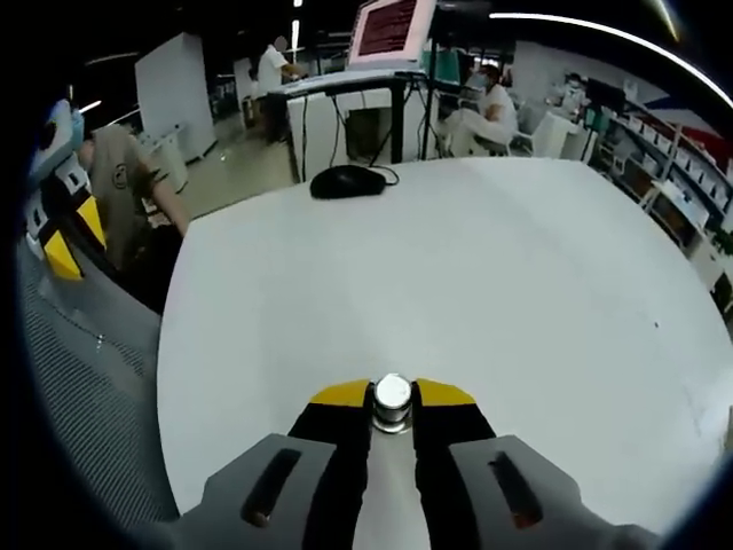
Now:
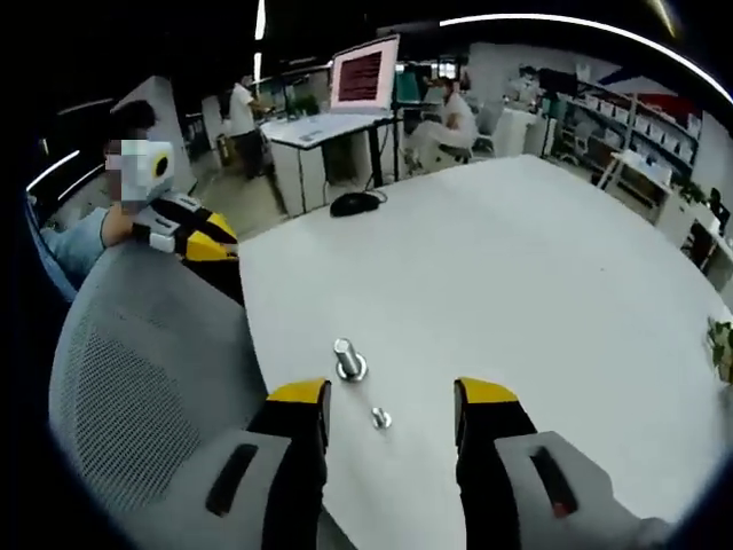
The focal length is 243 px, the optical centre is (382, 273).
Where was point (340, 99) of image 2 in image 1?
[361, 52]
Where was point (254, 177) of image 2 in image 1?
[275, 141]
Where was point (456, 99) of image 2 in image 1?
[498, 90]
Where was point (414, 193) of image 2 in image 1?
[439, 178]
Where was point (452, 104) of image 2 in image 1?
[494, 95]
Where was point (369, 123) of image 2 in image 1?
[387, 74]
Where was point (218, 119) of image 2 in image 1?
[247, 81]
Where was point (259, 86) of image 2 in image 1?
[296, 55]
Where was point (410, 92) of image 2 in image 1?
[450, 72]
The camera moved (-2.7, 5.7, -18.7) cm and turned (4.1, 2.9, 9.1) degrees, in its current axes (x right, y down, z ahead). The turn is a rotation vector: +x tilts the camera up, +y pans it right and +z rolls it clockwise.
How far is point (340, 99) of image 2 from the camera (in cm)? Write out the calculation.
Same point in image 1: (361, 52)
Lens distortion: too large to triangulate
Depth: about 67.4 cm
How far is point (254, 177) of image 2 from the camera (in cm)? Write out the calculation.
Same point in image 1: (275, 141)
Lens distortion: too large to triangulate
Depth: about 315.0 cm
